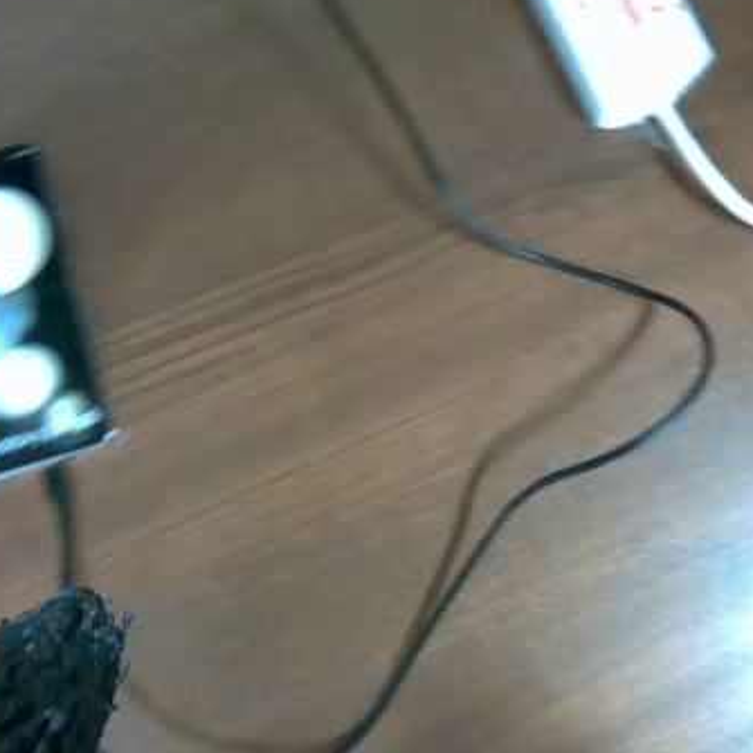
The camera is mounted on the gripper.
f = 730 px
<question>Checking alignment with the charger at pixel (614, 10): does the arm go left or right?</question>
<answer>Right!</answer>
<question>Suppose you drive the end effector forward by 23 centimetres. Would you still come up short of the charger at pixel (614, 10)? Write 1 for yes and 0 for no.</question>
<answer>1</answer>
